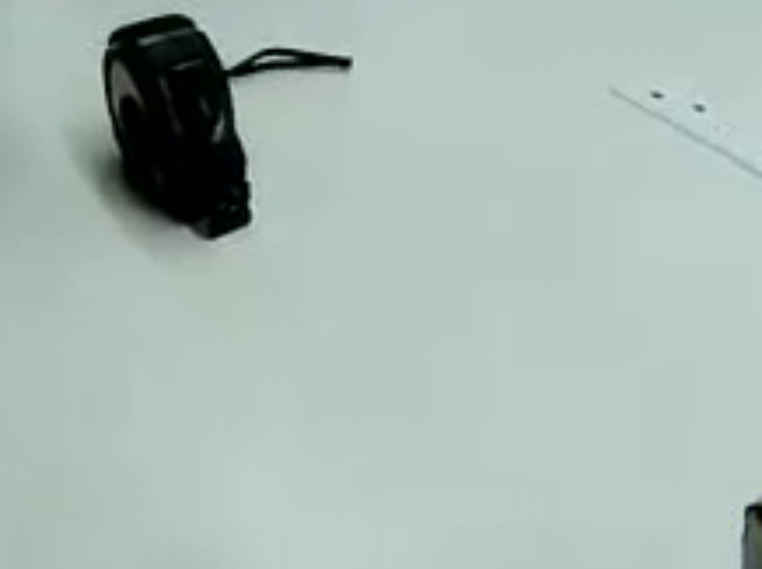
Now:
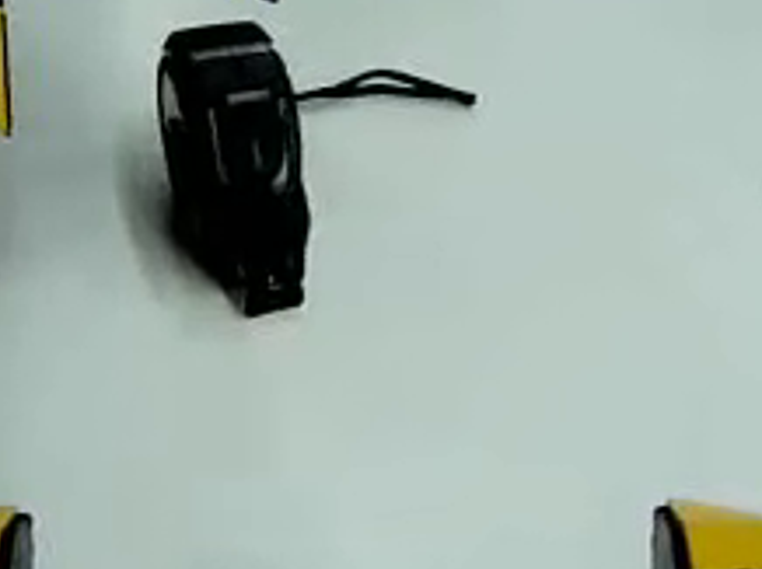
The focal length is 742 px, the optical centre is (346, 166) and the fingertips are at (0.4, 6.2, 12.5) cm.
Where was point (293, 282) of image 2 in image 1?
[243, 205]
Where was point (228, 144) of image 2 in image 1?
[180, 103]
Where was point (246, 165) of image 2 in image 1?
[197, 117]
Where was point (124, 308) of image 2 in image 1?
[99, 258]
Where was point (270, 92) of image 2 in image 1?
[204, 60]
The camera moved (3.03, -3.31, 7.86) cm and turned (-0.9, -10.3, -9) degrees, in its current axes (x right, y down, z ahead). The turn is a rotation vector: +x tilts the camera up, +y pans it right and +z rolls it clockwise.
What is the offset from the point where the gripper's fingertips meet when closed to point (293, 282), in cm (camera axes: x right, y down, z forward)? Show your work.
In image 1: (243, 205)
Lens distortion: small
Corrected for the turn = (243, 205) rotated by (0.9, 10.3, 9) degrees = (373, 187)
Shift in y = 187 - 282 = -95 px
Pixels from centre = 187 - 166 = 21 px
Depth = (focal length * move down - pixels from centre * move ahead) / shift = (742 * (-3.31) - 21 * 7.86) / (-95) = (-2456.02 - 165.06) / (-95) = -2621.08 / (-95) = 27.6 cm
Right of the camera = (x - centre x) * depth / focal length = (293 - 346) * 27.6 / 742 = -2.0 cm
Down from the camera = (y - centre y) * depth / focal length = (282 - 166) * 27.6 / 742 = 4.3 cm
Offset = (right, down, depth) - fingertips = (-2.0, 4.3, 27.6) - (0.4, 6.2, 12.5) = (-2.4, -1.9, 15.1) cm
Between the fingers? no
